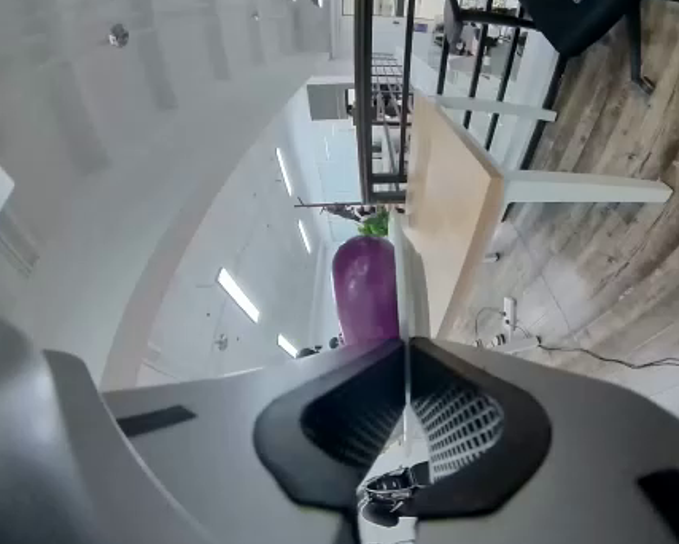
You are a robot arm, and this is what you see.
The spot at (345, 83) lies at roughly 13.8 ft from the camera.
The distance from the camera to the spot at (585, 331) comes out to 2.3 ft.
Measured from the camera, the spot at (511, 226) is 4.0 ft away.
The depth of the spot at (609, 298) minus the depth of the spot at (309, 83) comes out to -12.2 ft.
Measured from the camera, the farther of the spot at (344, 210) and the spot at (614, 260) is the spot at (344, 210).
